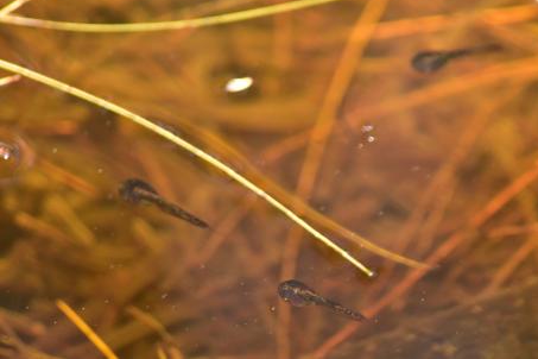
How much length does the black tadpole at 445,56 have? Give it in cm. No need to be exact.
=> Best guess, 2 centimetres.
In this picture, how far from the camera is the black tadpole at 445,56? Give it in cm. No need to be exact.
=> The depth is 31 centimetres.
